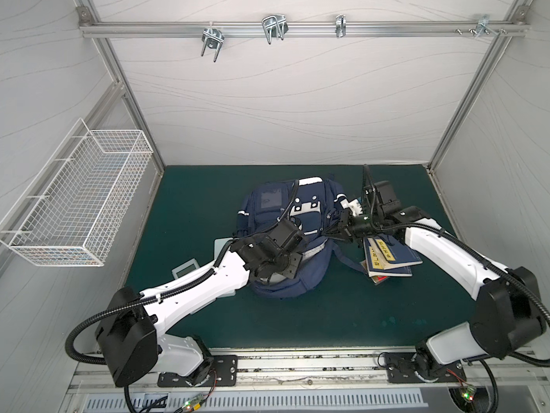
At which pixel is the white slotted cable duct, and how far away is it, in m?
(409, 395), 0.725 m
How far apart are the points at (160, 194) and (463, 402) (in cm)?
119.3
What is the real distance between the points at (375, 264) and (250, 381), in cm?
48.6
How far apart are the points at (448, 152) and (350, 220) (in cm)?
71.7
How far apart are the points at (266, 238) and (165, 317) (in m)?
0.249
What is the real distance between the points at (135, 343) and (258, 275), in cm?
22.9
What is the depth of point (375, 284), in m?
0.912
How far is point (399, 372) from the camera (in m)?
0.750
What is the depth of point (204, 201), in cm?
111.8
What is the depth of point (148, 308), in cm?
42.7
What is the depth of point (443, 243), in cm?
54.2
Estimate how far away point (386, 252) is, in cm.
92.1
